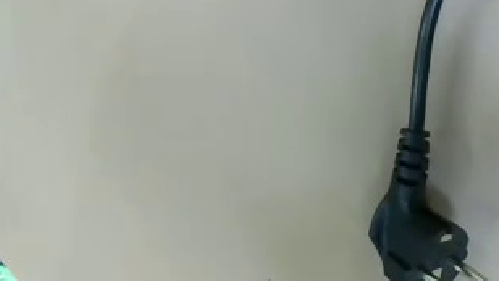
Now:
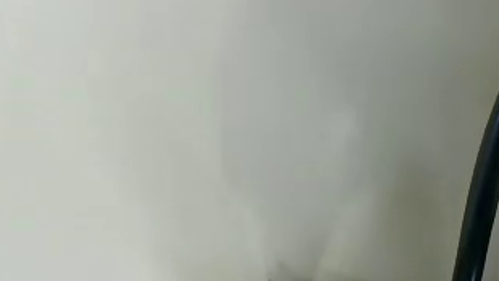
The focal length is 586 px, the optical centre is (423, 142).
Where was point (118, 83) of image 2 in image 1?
[208, 31]
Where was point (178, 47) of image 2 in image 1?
[249, 6]
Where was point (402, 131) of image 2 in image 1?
[382, 42]
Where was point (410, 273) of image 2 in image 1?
[391, 131]
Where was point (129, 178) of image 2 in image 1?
[211, 92]
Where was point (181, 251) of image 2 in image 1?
[244, 137]
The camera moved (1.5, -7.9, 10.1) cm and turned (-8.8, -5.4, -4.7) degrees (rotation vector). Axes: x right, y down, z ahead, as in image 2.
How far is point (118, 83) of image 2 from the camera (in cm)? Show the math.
Match in image 1: (208, 31)
Lens distortion: too large to triangulate
Depth by eye ≈ 14.4 cm
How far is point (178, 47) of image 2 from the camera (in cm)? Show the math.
Match in image 1: (249, 6)
Lens distortion: too large to triangulate
Depth by eye ≈ 13.9 cm
